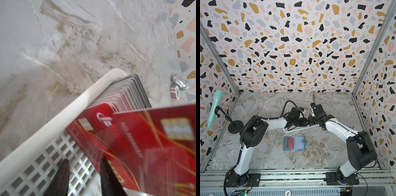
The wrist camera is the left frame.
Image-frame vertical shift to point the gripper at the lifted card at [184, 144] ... Up.
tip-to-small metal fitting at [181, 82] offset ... Right: 26.3 centimeters / up: 0.1 centimeters / forward: 22.2 centimeters.
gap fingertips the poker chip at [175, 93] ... 30.1 centimeters.
